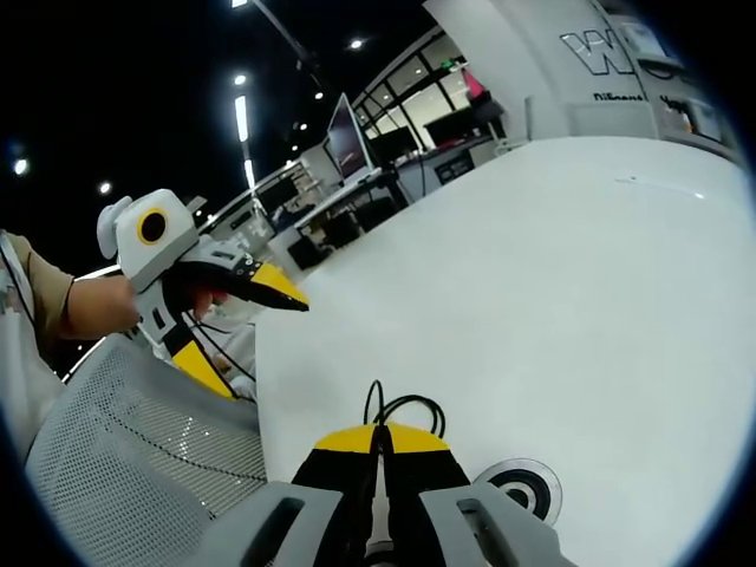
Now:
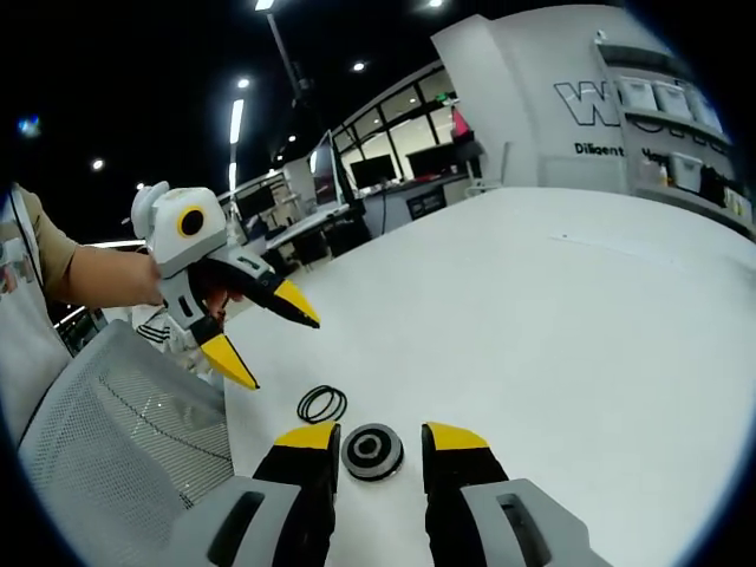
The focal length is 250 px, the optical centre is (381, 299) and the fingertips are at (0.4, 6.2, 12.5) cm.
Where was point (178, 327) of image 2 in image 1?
[153, 341]
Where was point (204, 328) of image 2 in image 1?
[176, 338]
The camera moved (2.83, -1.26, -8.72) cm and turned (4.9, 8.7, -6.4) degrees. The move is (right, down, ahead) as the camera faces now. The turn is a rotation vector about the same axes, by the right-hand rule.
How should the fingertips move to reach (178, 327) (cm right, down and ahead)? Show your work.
Same point in image 1: (153, 341)
Lens distortion: too large to triangulate
Depth ≈ 14.5 cm
Right of the camera ≈ -15.5 cm
Down from the camera ≈ 2.2 cm
From the fingertips = (right, down, depth) − fingertips = (-15.5, 2.2, 14.5) − (0.4, 6.2, 12.5) = (-15.9, -4.0, 2.0) cm
Would the fingertips close on that exact spot? no
